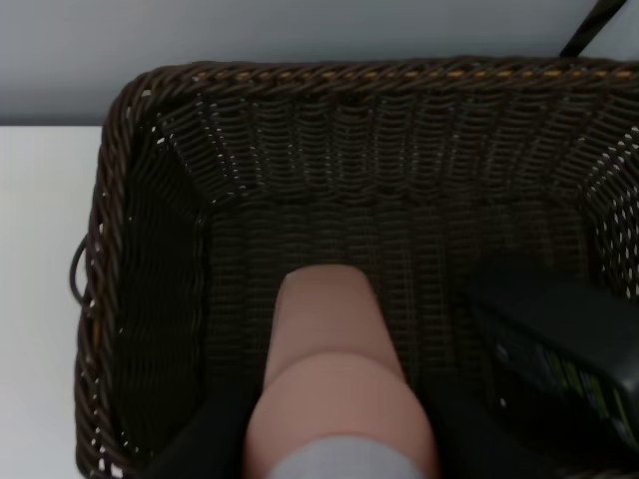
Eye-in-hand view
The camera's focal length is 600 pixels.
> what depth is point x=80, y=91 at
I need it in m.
Depth: 0.382 metres.
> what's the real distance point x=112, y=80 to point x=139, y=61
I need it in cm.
My estimate is 2.8 centimetres.
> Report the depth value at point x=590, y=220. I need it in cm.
Roughly 35.5 centimetres.
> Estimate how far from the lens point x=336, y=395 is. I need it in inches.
It's about 3.7 inches away.
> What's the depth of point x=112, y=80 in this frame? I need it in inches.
I'd say 14.8 inches.
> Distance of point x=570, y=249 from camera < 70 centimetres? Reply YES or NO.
YES
